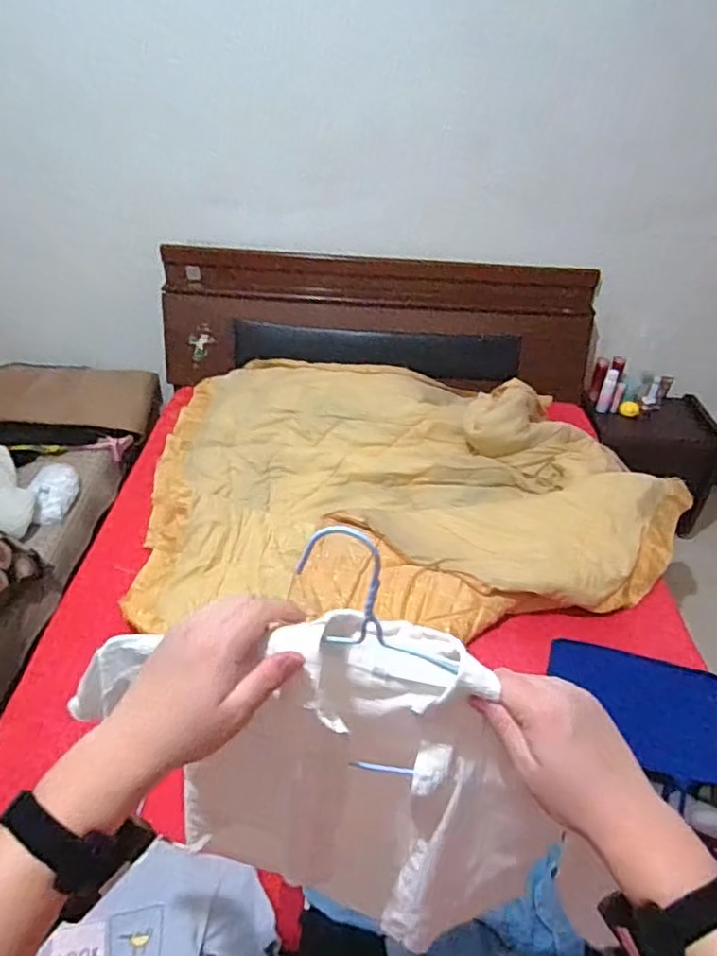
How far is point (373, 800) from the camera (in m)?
0.511
